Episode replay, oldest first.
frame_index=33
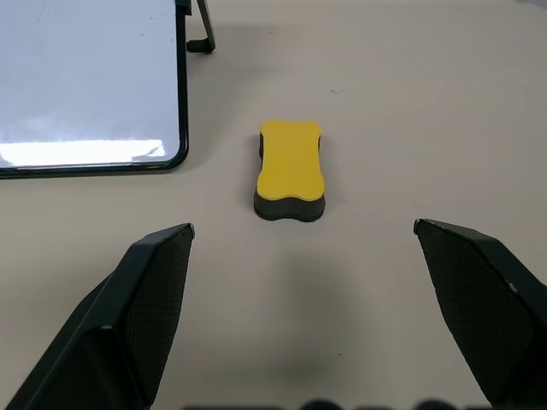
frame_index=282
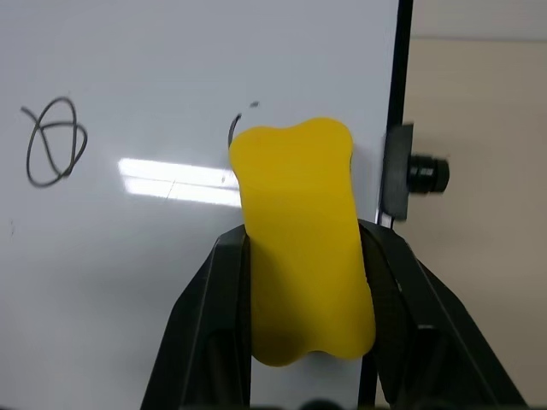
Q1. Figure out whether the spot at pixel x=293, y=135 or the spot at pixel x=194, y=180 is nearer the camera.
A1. spot at pixel x=293, y=135

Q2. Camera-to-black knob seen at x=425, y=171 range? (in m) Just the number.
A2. 0.119

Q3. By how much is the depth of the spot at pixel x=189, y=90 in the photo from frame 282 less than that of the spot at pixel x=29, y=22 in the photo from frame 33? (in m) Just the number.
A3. 0.051

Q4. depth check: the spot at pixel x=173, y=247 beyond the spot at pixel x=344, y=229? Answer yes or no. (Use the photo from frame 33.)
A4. no

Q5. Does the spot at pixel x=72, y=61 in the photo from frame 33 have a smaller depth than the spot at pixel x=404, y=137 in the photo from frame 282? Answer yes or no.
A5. no

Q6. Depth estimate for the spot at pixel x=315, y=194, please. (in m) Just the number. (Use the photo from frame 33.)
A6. 0.174

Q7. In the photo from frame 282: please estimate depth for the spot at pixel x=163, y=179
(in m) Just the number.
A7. 0.131

